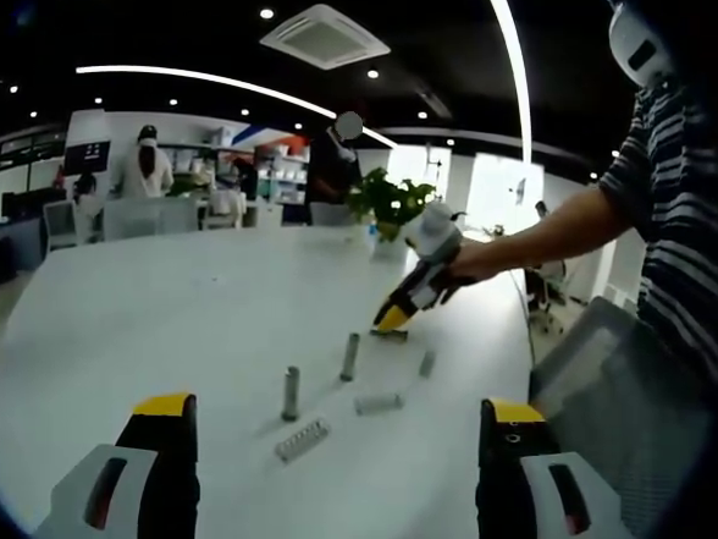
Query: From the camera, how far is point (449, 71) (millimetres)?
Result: 2648 millimetres
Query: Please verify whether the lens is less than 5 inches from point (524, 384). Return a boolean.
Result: False
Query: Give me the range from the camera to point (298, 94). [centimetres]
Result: 395.2 centimetres
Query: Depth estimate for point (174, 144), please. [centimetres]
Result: 351.7 centimetres
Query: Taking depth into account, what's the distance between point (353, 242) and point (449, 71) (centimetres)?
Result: 330.1 centimetres
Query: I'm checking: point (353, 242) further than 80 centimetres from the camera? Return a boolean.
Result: True
